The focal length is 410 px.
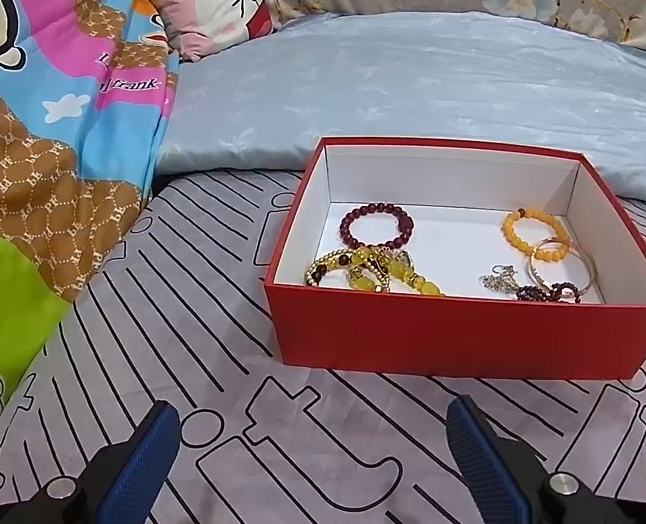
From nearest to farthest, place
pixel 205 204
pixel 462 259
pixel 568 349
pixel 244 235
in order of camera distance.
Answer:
pixel 568 349, pixel 462 259, pixel 244 235, pixel 205 204

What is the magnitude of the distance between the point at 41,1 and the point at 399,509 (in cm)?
69.7

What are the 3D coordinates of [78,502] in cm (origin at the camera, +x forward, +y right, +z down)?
(5.9, -4.7, 4.6)

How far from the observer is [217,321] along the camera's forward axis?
27.3 cm

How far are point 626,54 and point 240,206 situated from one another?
1.138 meters

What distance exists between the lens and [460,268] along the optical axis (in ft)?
0.967

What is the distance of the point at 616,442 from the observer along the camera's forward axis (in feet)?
0.571

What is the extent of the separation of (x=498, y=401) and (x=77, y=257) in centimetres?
40.6

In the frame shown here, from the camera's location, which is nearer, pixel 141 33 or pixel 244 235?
pixel 244 235

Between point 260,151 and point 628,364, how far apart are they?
0.370 metres

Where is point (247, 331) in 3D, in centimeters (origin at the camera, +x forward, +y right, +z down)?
(26.4, -4.9, 4.5)

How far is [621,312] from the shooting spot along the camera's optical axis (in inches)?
6.68

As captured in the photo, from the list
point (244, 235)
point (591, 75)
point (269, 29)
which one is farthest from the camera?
point (269, 29)

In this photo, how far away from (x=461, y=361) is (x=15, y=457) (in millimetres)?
284

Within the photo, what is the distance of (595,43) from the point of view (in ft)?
2.624

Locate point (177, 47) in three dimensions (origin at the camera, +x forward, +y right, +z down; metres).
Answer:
(0.772, -0.309, -0.472)

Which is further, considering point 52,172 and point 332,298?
point 52,172

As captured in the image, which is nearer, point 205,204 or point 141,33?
point 205,204

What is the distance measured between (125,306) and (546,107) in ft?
1.787

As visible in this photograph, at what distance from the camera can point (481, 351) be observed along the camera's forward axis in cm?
20.5

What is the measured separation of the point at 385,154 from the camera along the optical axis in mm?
337

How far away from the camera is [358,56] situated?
671mm

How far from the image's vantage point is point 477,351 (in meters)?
0.206
